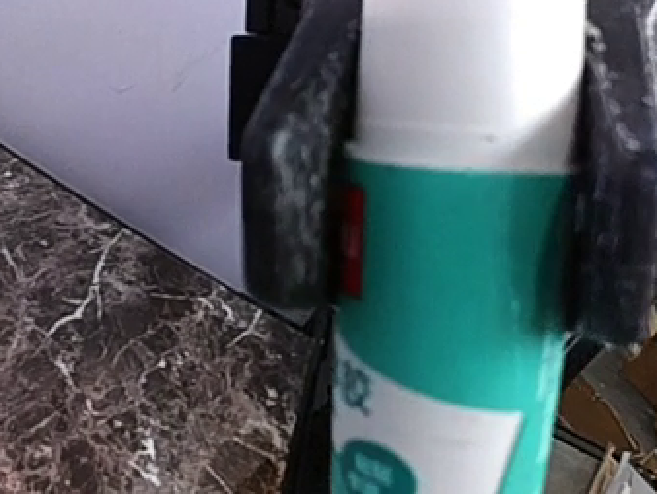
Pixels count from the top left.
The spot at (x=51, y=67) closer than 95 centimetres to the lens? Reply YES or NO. YES
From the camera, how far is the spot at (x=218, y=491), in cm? 47.8 centimetres or so.
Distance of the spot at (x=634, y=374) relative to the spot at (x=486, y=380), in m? It comes to 3.847 metres.
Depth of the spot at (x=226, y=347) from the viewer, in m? It's about 0.628 metres away.
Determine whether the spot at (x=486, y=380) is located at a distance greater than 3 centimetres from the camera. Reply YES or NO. YES
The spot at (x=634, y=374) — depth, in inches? Close to 135.2 inches.
